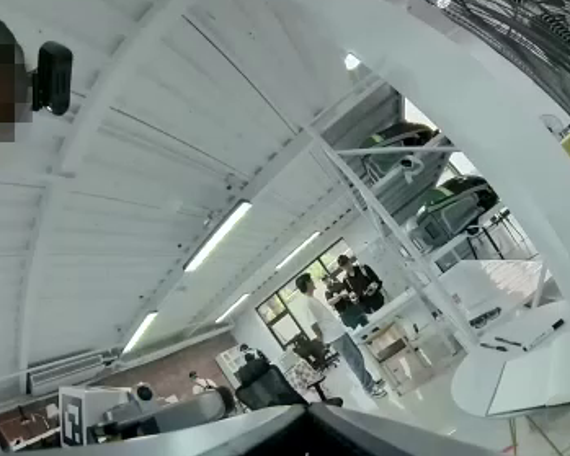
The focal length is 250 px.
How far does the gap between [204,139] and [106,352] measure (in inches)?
157.44

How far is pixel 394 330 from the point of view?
2104 millimetres

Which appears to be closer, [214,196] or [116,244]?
[116,244]

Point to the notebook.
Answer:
(557,370)

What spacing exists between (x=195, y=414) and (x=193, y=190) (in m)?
2.76

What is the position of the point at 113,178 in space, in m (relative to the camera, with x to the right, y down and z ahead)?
(-1.462, -0.469, 1.966)

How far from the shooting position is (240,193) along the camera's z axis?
314.6 centimetres

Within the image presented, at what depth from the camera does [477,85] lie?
73.8 cm

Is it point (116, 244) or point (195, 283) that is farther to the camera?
point (195, 283)

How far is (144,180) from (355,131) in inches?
72.99

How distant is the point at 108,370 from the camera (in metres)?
3.62

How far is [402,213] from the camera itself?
194.8cm

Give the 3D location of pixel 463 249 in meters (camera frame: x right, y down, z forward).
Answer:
(2.665, 0.215, 3.157)

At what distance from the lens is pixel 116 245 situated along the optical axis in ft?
8.18

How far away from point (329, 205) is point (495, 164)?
12.596 feet

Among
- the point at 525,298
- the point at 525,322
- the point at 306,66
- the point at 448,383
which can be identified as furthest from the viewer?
the point at 306,66

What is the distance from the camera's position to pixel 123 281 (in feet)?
9.70

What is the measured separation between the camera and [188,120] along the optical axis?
2038 millimetres
